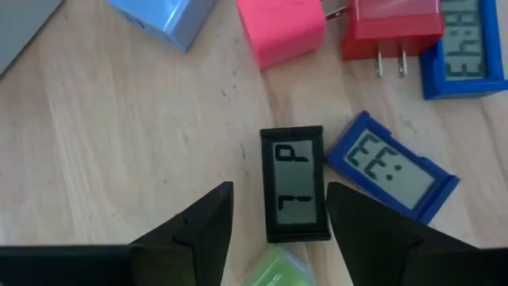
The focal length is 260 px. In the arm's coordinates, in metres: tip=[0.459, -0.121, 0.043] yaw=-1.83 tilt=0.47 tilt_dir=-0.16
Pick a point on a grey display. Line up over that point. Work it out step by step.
Grey display: at (294, 159)
Going straight down, the gripper lands at: (278, 187)
Error right in the image: about 0.009 m
Error up in the image: about 0.016 m
Image right, in the arm's axes = (cos(yaw), sin(yaw)) = (cos(-1.83), sin(-1.83)) = (-0.256, -0.967)
Image up, in the arm's axes = (-sin(yaw), cos(yaw)) = (0.967, -0.256)
Move = error right * image right + error up * image up = 0.009 * (-0.256, -0.967) + 0.016 * (0.967, -0.256) = (0.013, -0.013) m
New position = tip + move = (0.459, -0.121) + (0.013, -0.013) = (0.472, -0.134) m
Distance to move = sqrt(0.013^2 + (-0.013)^2) = 0.018 m
Lined up before moving (within 0.02 m)? 0.018 < 0.02, so yes
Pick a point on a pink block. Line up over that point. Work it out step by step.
Pink block: at (282, 23)
Going straight down, the gripper lands at: (278, 187)
Error right in the image: about 0.004 m
Error up in the image: about 0.080 m
Image right, in the arm's axes = (cos(yaw), sin(yaw)) = (cos(-1.83), sin(-1.83)) = (-0.256, -0.967)
Image up, in the arm's axes = (-sin(yaw), cos(yaw)) = (0.967, -0.256)
Move = error right * image right + error up * image up = 0.004 * (-0.256, -0.967) + 0.080 * (0.967, -0.256) = (0.076, -0.024) m
New position = tip + move = (0.459, -0.121) + (0.076, -0.024) = (0.535, -0.145) m
Distance to move = sqrt(0.076^2 + (-0.024)^2) = 0.080 m
Lined up before moving (within 0.02 m)? 0.080 >= 0.02, so no
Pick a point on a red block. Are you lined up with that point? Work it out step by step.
Red block: at (394, 25)
Going straight down, the gripper lands at: (278, 187)
Error right in the image: about 0.058 m
Error up in the image: about 0.079 m
Image right, in the arm's axes = (cos(yaw), sin(yaw)) = (cos(-1.83), sin(-1.83)) = (-0.256, -0.967)
Image up, in the arm's axes = (-sin(yaw), cos(yaw)) = (0.967, -0.256)
Move = error right * image right + error up * image up = 0.058 * (-0.256, -0.967) + 0.079 * (0.967, -0.256) = (0.062, -0.076) m
New position = tip + move = (0.459, -0.121) + (0.062, -0.076) = (0.521, -0.197) m
Distance to move = sqrt(0.062^2 + (-0.076)^2) = 0.098 m
Lined up (within 0.02 m)? 0.098 >= 0.02, so no
